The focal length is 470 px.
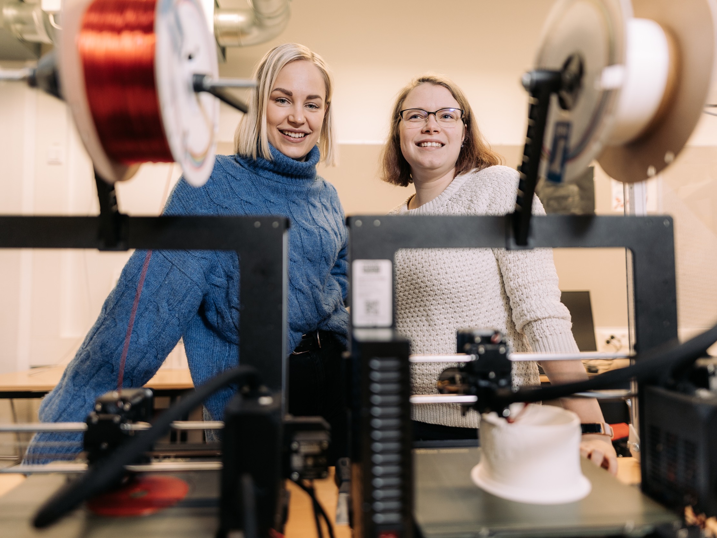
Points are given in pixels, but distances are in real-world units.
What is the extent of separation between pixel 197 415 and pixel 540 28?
312 cm

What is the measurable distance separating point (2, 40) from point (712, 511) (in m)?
3.33

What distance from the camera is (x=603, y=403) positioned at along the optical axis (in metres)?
2.21

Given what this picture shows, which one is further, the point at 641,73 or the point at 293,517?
the point at 293,517

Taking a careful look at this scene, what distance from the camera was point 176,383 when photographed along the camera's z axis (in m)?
2.20

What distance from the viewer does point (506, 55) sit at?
2941mm

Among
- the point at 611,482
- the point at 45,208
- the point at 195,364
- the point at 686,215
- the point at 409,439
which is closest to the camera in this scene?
the point at 409,439

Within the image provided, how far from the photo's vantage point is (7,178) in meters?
2.67

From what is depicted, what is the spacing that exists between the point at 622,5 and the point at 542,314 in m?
0.71

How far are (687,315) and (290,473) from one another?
4.58 ft

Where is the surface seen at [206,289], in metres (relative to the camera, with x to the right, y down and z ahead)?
(-0.34, 0.05, 1.06)

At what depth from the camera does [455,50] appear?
293 cm

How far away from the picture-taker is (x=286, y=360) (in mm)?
632

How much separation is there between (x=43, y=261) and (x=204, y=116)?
266cm

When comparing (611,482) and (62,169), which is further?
(62,169)

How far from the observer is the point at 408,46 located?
114 inches

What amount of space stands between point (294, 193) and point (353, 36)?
1.99 metres

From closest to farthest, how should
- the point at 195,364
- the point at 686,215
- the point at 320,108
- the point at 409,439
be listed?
the point at 409,439 → the point at 195,364 → the point at 320,108 → the point at 686,215

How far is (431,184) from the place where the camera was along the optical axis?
1.43 m

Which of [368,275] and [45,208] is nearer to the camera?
[368,275]

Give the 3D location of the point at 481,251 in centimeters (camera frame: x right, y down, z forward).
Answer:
(31, -4, 121)

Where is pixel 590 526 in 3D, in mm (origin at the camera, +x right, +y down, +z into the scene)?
(246, 273, 509)

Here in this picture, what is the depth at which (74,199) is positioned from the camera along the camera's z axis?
2772mm
